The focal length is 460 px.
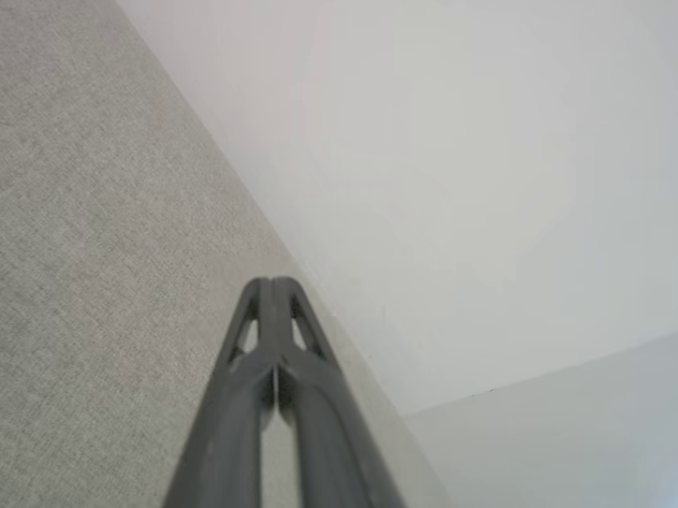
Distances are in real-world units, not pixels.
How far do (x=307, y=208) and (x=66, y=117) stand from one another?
0.44 m

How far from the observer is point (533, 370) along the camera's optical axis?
0.84 meters

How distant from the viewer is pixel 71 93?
0.25m

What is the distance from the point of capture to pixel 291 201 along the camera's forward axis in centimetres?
65.7

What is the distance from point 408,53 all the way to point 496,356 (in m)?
0.53

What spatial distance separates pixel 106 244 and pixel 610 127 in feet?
1.90

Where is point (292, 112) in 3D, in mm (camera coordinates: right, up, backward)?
(-58, 181, -579)

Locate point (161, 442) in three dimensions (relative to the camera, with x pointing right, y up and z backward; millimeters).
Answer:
(-83, -88, -214)

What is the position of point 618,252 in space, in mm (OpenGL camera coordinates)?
(382, 4, -690)

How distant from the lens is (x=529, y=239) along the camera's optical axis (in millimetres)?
683

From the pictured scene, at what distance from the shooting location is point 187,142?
0.36 metres

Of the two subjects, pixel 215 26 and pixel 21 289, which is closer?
pixel 21 289

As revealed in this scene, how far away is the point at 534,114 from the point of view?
0.57 metres

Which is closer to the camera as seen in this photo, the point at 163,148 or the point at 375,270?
the point at 163,148

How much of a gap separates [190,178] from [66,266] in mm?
151

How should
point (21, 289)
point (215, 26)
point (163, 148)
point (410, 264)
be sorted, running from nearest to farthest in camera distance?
point (21, 289)
point (163, 148)
point (215, 26)
point (410, 264)

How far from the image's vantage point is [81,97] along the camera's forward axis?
0.25 m

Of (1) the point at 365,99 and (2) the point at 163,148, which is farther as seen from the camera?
(1) the point at 365,99

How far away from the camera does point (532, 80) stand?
0.55m

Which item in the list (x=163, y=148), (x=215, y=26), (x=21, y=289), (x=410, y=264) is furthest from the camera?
(x=410, y=264)

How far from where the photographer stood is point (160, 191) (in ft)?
0.95

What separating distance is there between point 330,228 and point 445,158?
0.611ft

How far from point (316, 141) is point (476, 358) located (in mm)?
473
